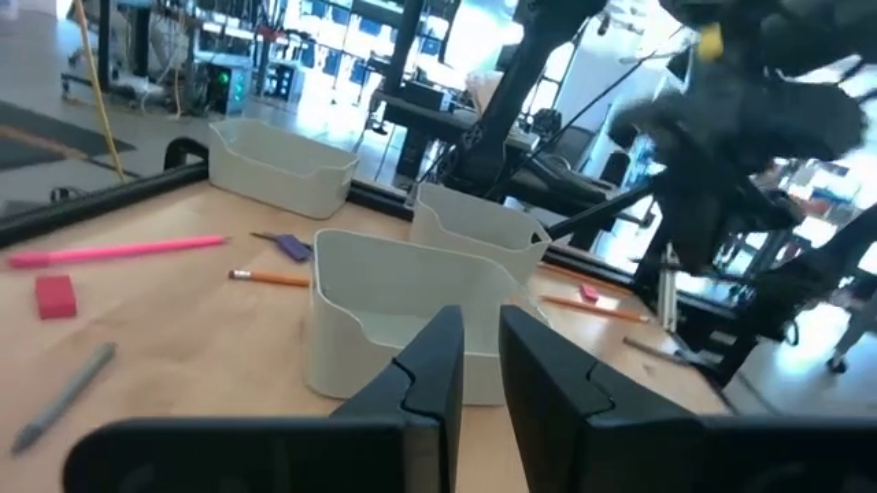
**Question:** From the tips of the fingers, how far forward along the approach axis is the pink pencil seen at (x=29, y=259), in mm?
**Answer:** 233 mm

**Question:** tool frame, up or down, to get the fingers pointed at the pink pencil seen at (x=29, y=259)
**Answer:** down

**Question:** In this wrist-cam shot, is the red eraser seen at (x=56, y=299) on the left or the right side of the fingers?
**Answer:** left

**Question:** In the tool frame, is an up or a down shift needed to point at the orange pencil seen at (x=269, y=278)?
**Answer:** down

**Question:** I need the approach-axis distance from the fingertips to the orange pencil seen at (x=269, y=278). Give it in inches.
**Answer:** 12.4 in

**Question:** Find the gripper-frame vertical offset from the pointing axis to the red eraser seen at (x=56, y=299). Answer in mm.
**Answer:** down by 89 mm

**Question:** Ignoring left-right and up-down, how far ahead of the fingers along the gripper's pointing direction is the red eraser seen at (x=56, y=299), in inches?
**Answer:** 7.7 in

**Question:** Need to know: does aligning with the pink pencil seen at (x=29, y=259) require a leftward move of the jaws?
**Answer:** yes

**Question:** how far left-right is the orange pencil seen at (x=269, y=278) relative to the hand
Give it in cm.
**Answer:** left by 18.7 cm

